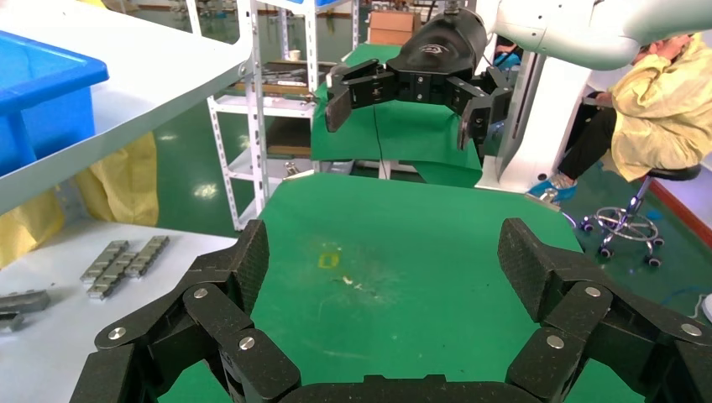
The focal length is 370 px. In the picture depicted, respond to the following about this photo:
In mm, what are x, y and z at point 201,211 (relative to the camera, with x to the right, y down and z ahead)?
(-935, 36, 2200)

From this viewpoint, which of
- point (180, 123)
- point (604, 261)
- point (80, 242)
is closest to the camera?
point (80, 242)

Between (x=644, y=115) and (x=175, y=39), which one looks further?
(x=644, y=115)

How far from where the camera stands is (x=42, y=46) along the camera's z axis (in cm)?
30.3

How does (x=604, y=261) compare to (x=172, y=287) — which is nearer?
(x=172, y=287)

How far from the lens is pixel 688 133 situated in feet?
5.25

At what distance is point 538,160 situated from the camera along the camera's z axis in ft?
6.78

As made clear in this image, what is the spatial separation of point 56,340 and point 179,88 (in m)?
0.47

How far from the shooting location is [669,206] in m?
2.69

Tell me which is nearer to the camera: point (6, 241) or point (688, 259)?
point (6, 241)

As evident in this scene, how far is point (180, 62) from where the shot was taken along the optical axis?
1.758ft

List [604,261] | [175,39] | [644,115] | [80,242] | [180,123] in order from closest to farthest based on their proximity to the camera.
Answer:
[175,39] → [80,242] → [644,115] → [604,261] → [180,123]

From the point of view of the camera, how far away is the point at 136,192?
837 millimetres

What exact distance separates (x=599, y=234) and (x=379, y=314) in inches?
96.79

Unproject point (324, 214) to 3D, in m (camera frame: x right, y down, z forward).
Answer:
(-0.065, 0.017, 0.743)

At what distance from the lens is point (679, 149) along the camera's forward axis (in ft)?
5.36

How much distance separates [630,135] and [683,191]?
5.073 ft

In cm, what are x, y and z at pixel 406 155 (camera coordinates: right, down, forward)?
(23.6, -23.7, 172.7)

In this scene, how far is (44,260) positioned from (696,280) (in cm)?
296.9

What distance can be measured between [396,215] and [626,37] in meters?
0.47

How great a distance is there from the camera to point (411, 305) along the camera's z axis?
55.1 cm

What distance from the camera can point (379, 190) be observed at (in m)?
0.85

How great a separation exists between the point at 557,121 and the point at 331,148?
1.24 metres
